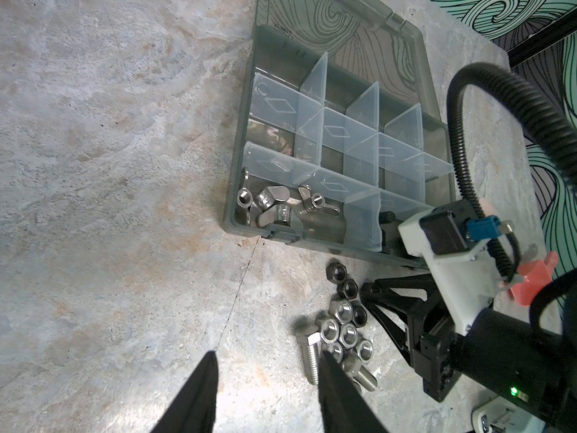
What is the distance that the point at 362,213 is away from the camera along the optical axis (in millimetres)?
277

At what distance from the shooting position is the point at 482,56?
0.587m

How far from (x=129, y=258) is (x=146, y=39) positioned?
203mm

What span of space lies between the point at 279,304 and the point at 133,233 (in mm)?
151

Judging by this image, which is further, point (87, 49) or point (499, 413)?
point (499, 413)

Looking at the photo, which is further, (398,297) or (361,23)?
(361,23)

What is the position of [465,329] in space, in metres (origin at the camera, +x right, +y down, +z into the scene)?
(0.136, 0.082, 0.199)

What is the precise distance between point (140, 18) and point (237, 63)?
102 millimetres

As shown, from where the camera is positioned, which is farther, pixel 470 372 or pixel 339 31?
pixel 339 31

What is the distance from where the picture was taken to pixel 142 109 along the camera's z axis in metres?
0.221

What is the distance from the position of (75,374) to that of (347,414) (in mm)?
208

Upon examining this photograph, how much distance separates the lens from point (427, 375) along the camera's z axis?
0.205 m

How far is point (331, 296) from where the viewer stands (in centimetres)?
28.1

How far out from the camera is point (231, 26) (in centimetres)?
28.7

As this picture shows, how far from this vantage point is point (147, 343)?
18.8cm

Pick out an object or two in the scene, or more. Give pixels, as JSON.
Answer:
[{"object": "organizer case", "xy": [234, 176]}]

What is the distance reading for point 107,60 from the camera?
8.42 inches

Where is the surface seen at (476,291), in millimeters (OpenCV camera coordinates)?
(148, 56, 206)
